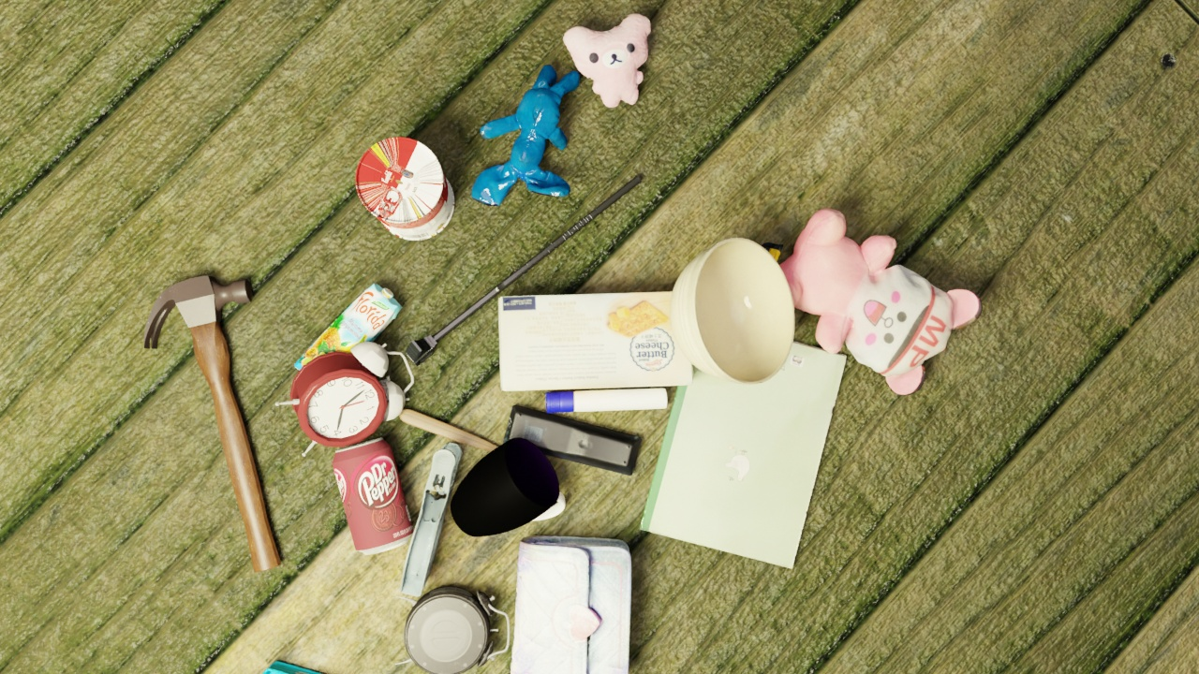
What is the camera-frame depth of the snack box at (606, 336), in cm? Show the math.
Edge pixels: (499, 372), (692, 367)
Physical size across the line of sight ≈ 21.2 cm
Size in the image = √((692 - 499)² + (372 - 367)²) = 193 px
Focal length ≈ 860 px
Distance from the camera = focal length · physical size / size in the image = 860 · 21.2 / 193 = 94.5 cm
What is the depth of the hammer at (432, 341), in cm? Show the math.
Edge pixels: (411, 360), (640, 173)
Physical size across the line of sight ≈ 32.3 cm
Size in the image = √((640 - 411)² + (360 - 173)²) = 296 px
Distance from the camera = focal length · physical size / size in the image = 860 · 32.3 / 296 = 93.8 cm
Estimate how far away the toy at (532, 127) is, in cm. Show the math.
Edge pixels: (545, 65), (545, 195)
Physical size across the line of sight ≈ 14.3 cm
Size in the image = 195 - 65 = 130 px
Distance from the camera = focal length · physical size / size in the image = 860 · 14.3 / 130 = 94.6 cm
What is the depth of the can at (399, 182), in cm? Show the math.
Edge pixels: (404, 137), (405, 240)
Physical size across the line of sight ≈ 10.9 cm
Size in the image = √((405 - 404)² + (240 - 137)²) = 103 px
Distance from the camera = focal length · physical size / size in the image = 860 · 10.9 / 103 = 91.0 cm
